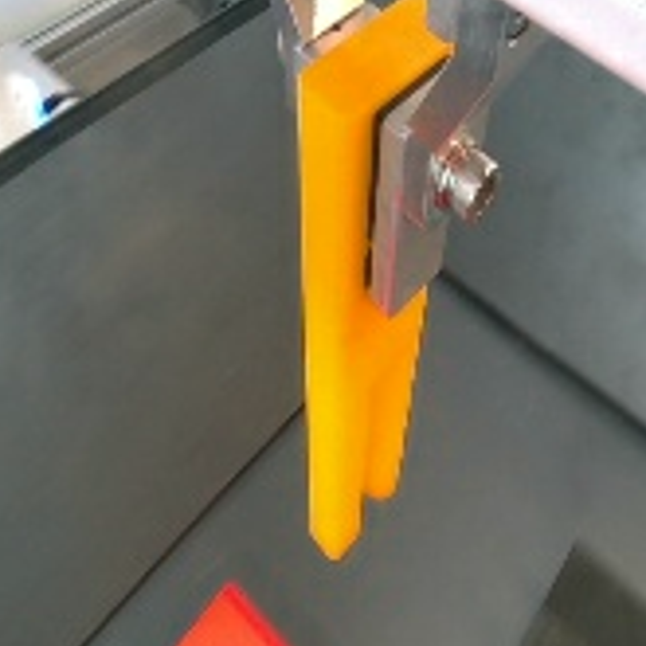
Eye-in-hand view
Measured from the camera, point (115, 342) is 16 inches away.
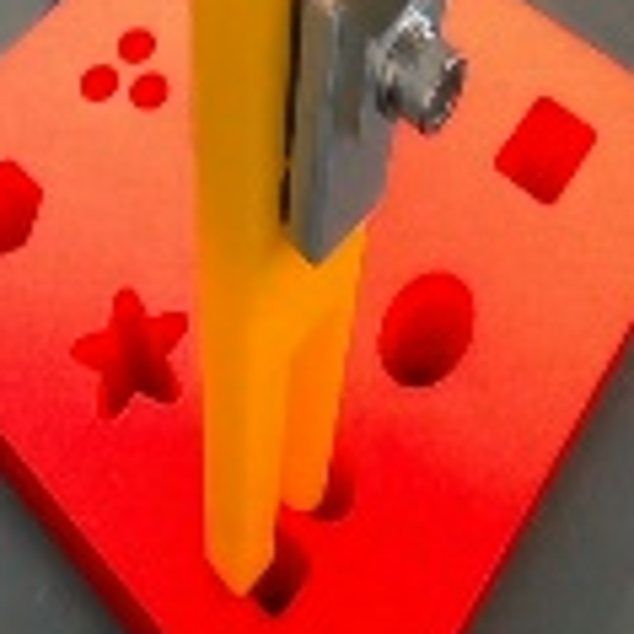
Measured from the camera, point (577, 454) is 12 inches away.
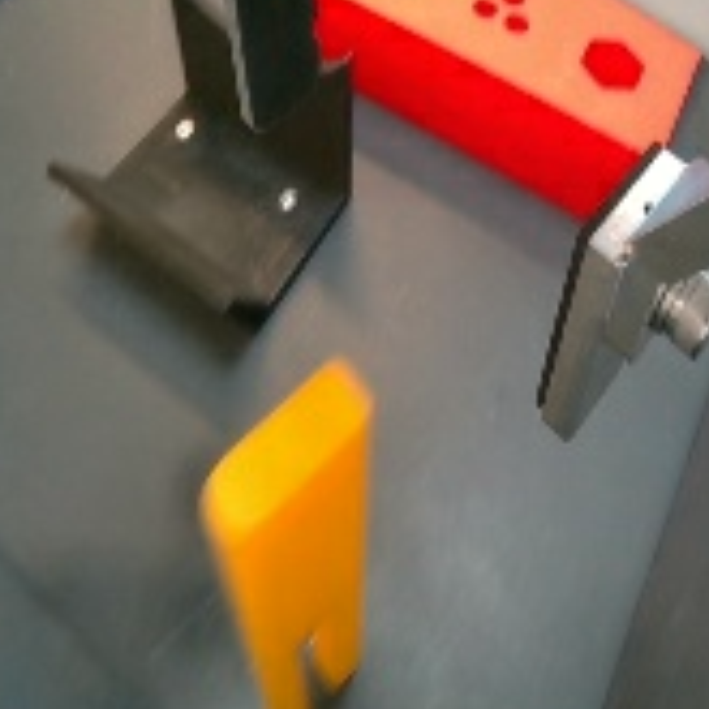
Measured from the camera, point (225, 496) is 6 inches away.
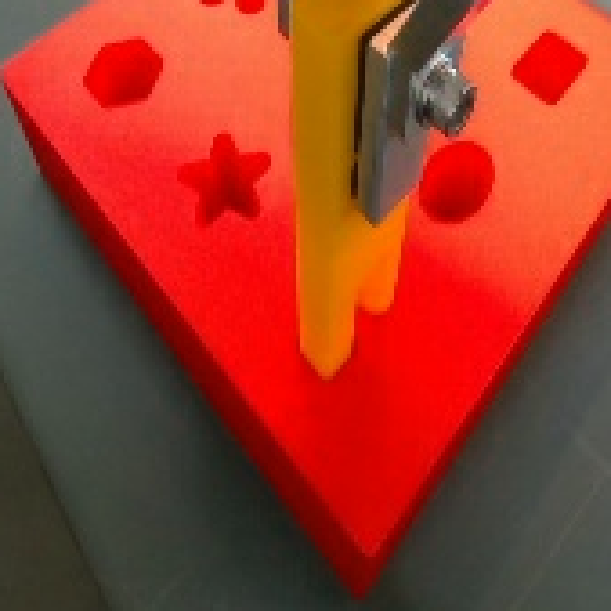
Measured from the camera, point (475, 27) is 11 inches away.
